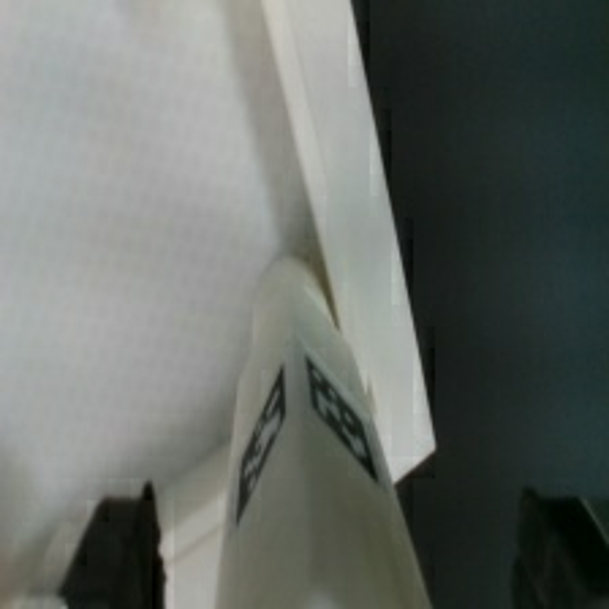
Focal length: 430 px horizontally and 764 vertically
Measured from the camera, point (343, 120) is 6.1 inches away.
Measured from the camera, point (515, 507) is 8.9 inches away.
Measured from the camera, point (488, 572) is 9.1 inches away.
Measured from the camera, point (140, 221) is 7.0 inches away.
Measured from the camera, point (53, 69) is 6.5 inches away.
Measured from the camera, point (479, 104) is 7.4 inches away.
